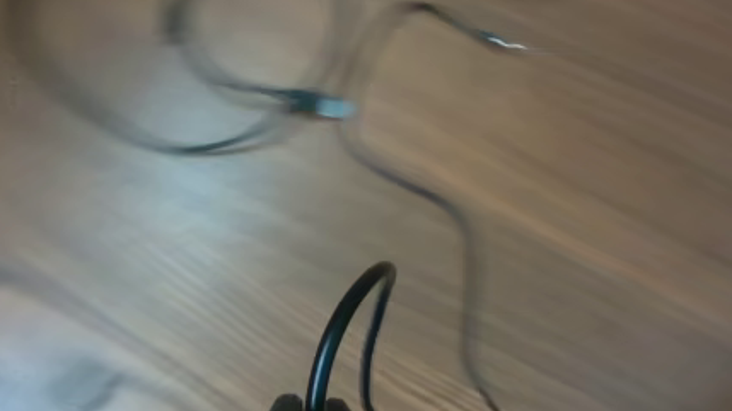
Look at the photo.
Query: What depth would a depth sensor at the camera report for point 151,275? Give it in centimetres. Number only.
Result: 39.1
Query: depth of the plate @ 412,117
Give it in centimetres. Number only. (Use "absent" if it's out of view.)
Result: absent
